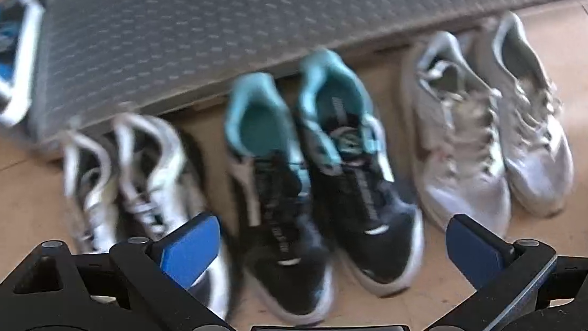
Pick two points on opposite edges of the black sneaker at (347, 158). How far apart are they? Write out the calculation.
Physical span ~ 25.4 cm
Edge pixels: (304, 60), (404, 288)
Span in pixels = sqrt((404 - 304)**2 + (288 - 60)**2) = 249 px
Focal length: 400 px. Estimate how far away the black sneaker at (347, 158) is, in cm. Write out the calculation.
Depth = focal length * physical span / span in pixels = 400 * 25.4 / 249 = 40.8 cm
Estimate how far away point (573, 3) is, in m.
0.522
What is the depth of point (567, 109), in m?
0.497
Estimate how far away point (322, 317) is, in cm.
37.2
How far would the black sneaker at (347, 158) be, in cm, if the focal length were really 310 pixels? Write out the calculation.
Depth = focal length * physical span / span in pixels = 310 * 25.4 / 249 = 31.6 cm
